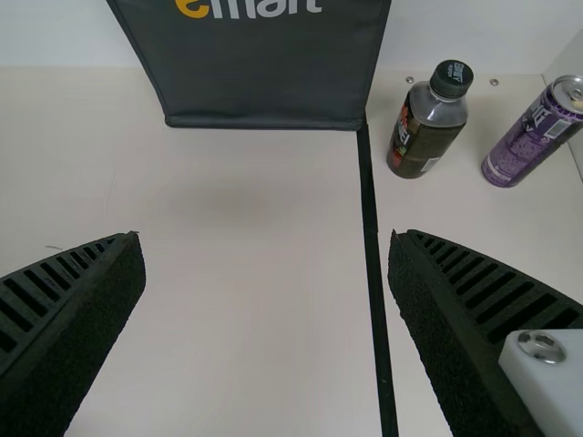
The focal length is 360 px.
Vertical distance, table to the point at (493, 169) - 2.3 cm.
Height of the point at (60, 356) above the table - 35.9 cm.
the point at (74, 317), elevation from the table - 35.7 cm.
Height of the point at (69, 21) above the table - 8.2 cm.
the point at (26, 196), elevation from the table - 0.0 cm.
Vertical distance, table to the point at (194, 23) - 17.0 cm.
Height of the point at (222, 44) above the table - 14.4 cm.
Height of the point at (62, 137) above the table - 0.0 cm.
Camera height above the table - 43.5 cm.
